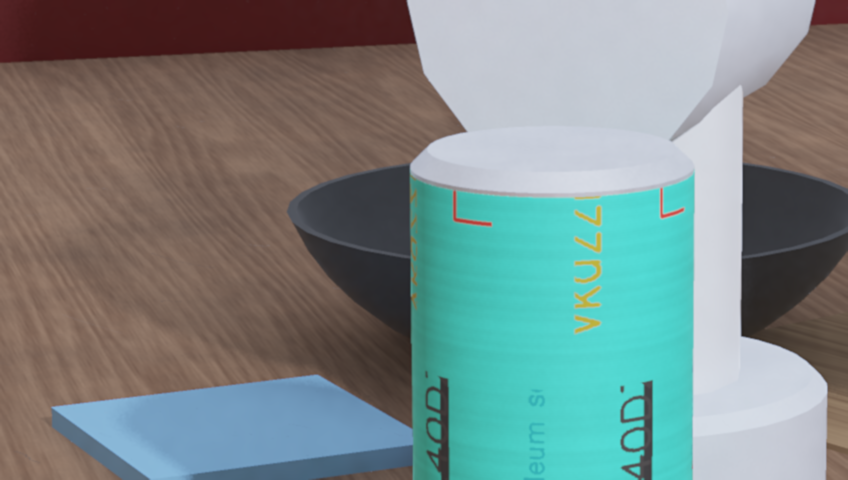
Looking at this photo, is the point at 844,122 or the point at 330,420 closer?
the point at 330,420

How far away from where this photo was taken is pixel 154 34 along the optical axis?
170.1 centimetres

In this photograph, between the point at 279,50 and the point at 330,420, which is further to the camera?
the point at 279,50

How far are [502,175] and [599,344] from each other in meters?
0.04

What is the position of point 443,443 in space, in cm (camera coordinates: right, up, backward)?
(0.4, -4.7, -77.6)

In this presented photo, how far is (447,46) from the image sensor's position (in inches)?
34.56

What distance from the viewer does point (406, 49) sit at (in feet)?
5.63

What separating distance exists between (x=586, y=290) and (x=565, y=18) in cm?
12.8

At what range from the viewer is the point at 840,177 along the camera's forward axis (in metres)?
1.38

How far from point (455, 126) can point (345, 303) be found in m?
0.34

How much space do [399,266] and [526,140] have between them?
9.05 inches

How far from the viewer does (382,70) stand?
65.06 inches

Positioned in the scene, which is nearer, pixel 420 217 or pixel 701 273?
pixel 420 217

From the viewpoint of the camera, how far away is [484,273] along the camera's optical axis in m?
0.76

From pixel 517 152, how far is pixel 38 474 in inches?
9.49

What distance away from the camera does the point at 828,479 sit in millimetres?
947

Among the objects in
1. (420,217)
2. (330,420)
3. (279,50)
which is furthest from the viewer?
(279,50)

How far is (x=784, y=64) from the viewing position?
1.66 metres

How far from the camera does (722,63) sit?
33.75 inches

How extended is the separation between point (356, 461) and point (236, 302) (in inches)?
8.63

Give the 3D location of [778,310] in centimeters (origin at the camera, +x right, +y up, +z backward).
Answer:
(11.0, -2.2, -104.6)

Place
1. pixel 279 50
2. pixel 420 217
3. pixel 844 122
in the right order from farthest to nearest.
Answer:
pixel 279 50 → pixel 844 122 → pixel 420 217

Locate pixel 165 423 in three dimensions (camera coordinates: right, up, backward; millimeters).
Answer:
(-76, -54, -989)
